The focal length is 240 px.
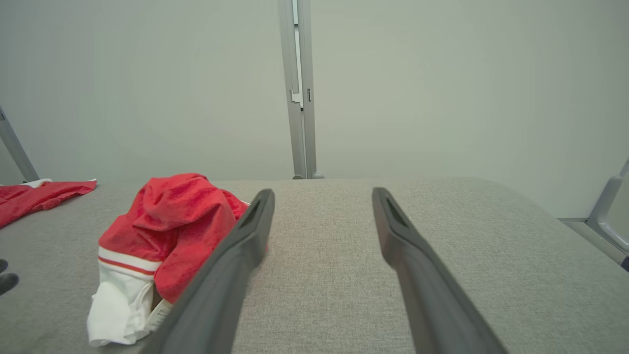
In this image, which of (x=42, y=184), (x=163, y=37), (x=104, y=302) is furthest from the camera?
(x=163, y=37)

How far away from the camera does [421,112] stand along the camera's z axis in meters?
0.677

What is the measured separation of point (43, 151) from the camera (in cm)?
80.1

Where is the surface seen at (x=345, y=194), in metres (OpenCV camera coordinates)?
(0.055, 0.031, 0.412)

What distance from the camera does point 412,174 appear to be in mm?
761

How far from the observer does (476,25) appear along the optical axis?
577 millimetres

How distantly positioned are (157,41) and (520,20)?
93.0cm

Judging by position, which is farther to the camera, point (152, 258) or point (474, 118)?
point (474, 118)

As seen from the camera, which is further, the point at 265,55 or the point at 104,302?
the point at 265,55

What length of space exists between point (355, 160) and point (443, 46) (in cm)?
37.7

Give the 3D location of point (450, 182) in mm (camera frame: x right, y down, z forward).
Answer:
(260, 11, 454)

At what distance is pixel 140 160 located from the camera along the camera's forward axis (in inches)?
31.31

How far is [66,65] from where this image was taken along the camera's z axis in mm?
672

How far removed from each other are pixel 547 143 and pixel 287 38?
79.3 cm

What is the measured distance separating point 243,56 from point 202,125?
240 millimetres

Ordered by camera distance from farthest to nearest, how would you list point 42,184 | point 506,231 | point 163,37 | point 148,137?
1. point 148,137
2. point 163,37
3. point 42,184
4. point 506,231

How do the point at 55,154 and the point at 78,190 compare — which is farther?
the point at 55,154

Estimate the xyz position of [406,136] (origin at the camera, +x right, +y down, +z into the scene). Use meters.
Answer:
(0.275, -0.117, 0.711)

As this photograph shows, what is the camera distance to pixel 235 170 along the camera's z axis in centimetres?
79.0

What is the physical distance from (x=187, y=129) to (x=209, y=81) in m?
0.169

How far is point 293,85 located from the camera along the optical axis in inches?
26.51

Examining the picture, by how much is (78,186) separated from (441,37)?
0.879m

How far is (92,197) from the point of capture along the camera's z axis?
0.443m
